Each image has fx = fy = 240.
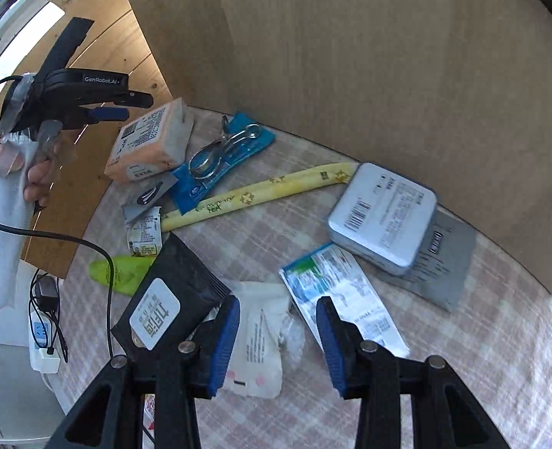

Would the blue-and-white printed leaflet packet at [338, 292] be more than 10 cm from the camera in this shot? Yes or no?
Yes
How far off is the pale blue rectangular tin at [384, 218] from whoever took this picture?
13.5 cm
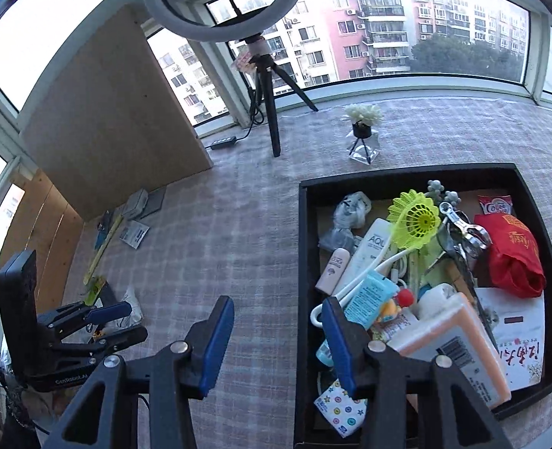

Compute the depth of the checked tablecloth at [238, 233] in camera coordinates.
34.8 cm
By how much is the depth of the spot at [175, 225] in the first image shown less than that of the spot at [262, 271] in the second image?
10.1 cm
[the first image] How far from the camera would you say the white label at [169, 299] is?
16.5 cm
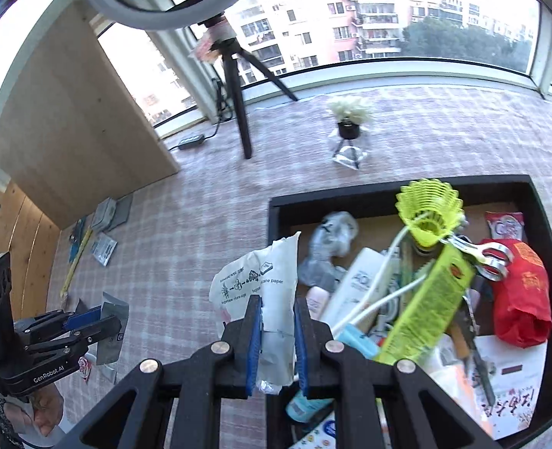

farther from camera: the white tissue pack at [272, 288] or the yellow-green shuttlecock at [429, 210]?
The yellow-green shuttlecock
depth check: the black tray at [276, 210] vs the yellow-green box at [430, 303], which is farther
The black tray
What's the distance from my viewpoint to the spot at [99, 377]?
26.1 cm
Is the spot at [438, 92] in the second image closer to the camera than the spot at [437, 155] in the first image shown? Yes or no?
No
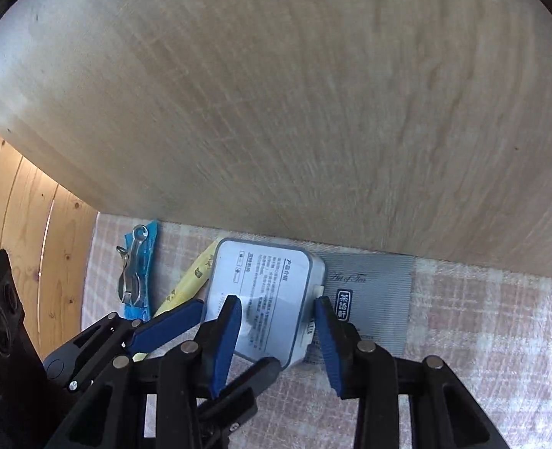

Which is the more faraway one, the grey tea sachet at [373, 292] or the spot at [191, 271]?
The spot at [191, 271]
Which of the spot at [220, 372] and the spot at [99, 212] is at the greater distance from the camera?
The spot at [99, 212]
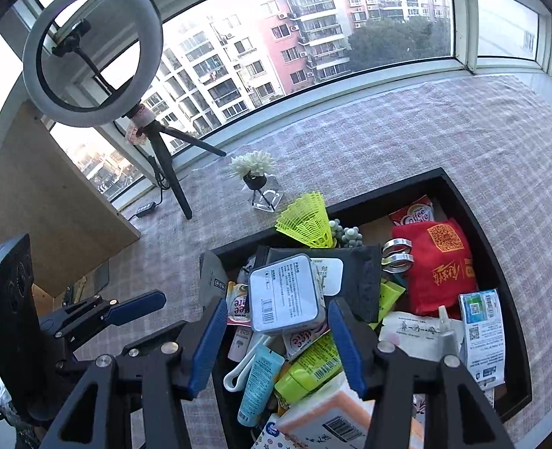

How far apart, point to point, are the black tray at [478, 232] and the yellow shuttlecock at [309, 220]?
19.3 cm
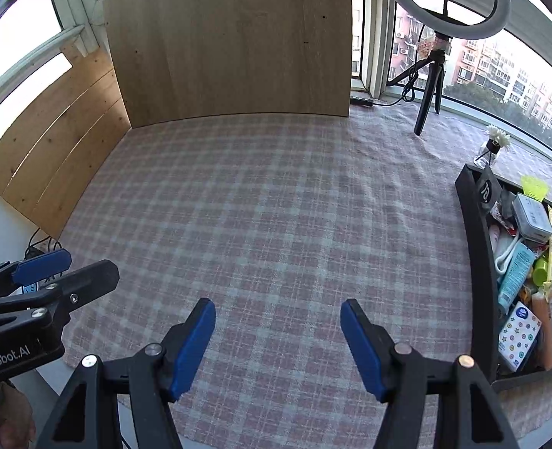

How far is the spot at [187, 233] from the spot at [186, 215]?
3.2 cm
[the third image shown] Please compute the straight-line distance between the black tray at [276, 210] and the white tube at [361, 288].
11.1 cm
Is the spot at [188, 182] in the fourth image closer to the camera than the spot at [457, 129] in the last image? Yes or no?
Yes
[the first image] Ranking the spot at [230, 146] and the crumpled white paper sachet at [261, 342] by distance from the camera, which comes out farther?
The spot at [230, 146]
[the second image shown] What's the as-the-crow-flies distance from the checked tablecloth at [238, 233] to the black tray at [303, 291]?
15.6 cm
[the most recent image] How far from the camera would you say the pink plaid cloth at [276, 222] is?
29.4 cm
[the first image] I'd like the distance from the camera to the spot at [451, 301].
12.4 cm
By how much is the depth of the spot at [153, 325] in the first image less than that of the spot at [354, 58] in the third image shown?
19.0 cm
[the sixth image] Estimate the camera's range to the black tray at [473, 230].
23.5 cm
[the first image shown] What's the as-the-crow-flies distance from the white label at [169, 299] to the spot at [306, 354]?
11.1 cm
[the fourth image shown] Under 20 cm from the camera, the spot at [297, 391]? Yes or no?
Yes
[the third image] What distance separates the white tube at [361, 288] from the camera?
19.0 cm
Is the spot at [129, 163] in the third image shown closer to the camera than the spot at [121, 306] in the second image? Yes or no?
No
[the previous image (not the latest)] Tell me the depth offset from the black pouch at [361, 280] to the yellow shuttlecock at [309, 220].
3.9 cm
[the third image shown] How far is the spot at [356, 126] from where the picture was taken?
23.8 cm
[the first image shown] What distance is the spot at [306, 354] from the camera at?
14.4 cm
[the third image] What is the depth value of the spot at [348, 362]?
6.3 cm
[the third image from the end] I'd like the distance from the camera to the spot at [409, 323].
9.9 cm
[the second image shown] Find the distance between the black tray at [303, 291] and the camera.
22.7 cm
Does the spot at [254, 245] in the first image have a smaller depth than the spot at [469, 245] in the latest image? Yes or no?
Yes
